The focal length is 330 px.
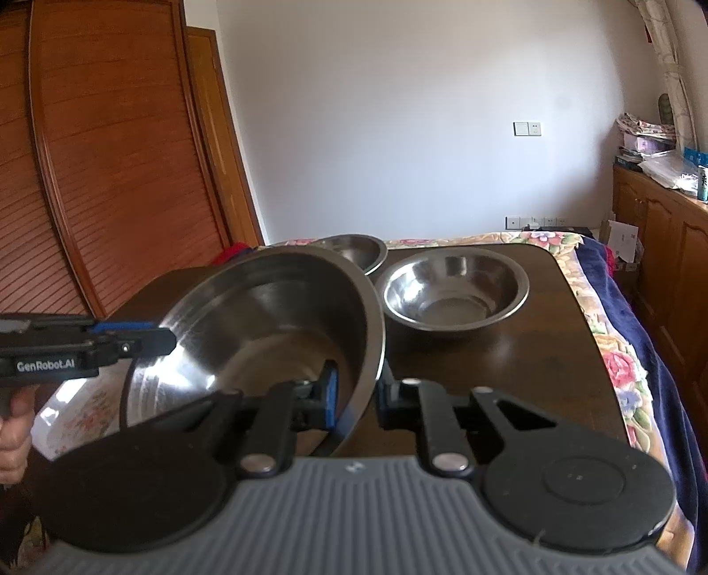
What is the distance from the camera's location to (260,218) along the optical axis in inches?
89.82

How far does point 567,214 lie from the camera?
1.636 metres

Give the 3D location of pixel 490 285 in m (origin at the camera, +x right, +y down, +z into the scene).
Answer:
(0.117, -0.007, 0.280)

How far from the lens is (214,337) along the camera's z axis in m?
0.182

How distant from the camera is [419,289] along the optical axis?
0.300 m

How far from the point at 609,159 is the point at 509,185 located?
683 millimetres

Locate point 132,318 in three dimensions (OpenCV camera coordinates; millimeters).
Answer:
(-347, 38, 403)

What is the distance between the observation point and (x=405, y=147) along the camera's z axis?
1771mm

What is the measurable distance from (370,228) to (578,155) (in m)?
1.404

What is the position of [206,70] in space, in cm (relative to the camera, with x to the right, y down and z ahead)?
(-99.6, -142.3, 154.8)

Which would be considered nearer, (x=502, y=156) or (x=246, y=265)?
(x=246, y=265)

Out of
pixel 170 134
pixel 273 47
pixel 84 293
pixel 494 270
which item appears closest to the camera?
pixel 494 270

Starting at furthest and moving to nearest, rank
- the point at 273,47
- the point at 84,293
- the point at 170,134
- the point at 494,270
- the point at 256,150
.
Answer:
the point at 256,150
the point at 273,47
the point at 170,134
the point at 84,293
the point at 494,270

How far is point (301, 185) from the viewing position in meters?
2.084

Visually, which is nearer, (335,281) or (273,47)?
(335,281)

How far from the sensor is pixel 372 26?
142.2cm

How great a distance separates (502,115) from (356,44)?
943 millimetres

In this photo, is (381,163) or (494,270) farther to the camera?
(381,163)

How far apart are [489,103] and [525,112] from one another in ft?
0.689

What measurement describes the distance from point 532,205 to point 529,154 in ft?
1.006

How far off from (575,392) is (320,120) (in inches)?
80.18

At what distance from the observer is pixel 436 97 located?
1564 mm

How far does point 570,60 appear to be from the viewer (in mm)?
1168
